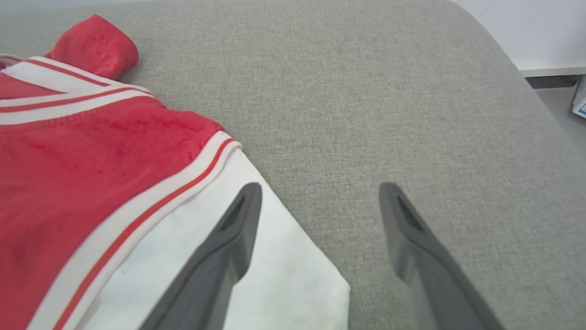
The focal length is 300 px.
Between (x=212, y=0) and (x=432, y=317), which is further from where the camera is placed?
(x=212, y=0)

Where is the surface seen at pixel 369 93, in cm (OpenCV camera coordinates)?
(5.9, -5.5, 22.5)

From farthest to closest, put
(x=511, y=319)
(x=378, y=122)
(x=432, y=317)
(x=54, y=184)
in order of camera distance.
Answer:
1. (x=378, y=122)
2. (x=54, y=184)
3. (x=511, y=319)
4. (x=432, y=317)

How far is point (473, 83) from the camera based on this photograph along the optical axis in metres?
0.24

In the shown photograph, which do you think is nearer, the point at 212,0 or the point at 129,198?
the point at 129,198

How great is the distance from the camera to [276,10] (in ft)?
1.01

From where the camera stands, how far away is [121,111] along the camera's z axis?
0.19m

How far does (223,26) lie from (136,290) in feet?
0.78

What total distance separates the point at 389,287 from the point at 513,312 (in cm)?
6.4

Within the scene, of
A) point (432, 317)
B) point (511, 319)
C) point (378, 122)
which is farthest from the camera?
point (378, 122)

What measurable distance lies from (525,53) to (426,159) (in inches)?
26.25

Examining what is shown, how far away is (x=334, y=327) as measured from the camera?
13.4 centimetres

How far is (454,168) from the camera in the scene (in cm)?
18.6

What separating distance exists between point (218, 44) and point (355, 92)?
12.9cm

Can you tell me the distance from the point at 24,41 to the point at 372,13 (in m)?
0.34

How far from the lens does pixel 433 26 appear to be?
0.29 metres

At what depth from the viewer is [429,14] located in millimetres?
302

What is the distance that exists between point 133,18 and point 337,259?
307 millimetres

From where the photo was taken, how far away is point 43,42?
28.5 centimetres

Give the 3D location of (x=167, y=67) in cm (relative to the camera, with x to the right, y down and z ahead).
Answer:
(-10.0, -7.8, 24.8)

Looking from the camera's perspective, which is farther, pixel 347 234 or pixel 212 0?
pixel 212 0

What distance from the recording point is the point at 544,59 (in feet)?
2.11

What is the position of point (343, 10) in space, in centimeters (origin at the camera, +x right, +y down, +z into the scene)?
(5.2, -16.0, 30.5)
